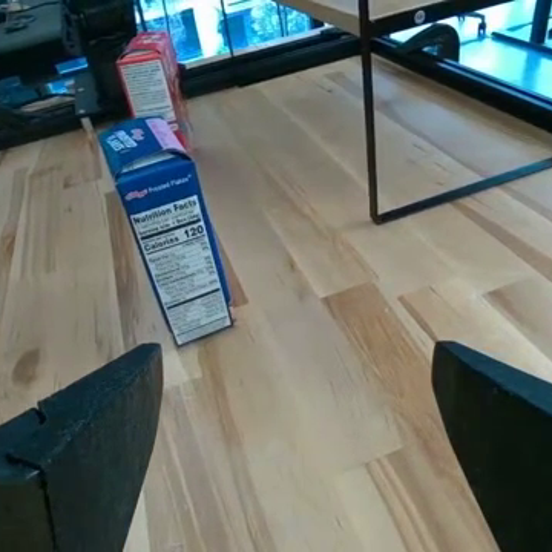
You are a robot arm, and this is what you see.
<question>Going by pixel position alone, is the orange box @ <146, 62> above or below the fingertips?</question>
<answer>In the photo, the orange box @ <146, 62> is above the fingertips.</answer>
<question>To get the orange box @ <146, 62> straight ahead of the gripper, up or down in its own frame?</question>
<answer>Move up.</answer>
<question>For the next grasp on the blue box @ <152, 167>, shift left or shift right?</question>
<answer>Left, judging by the image.</answer>
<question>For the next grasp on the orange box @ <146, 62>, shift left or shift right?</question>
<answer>Left, judging by the image.</answer>
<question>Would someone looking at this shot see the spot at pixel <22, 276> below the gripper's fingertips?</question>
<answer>No.</answer>
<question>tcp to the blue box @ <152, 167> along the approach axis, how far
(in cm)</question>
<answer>About 15.5 cm, forward only.</answer>
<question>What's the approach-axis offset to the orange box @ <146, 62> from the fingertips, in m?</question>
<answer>0.376 m from the fingertips.</answer>
